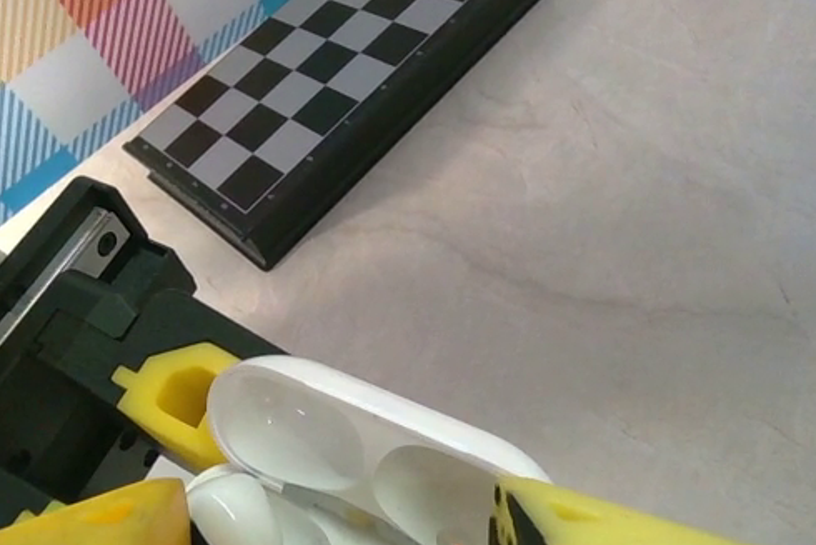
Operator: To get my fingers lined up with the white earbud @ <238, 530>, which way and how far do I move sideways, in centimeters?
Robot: 1.6 cm left
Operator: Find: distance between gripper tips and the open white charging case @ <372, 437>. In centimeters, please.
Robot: 1.2 cm
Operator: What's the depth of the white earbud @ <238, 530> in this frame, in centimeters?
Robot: 10.1 cm
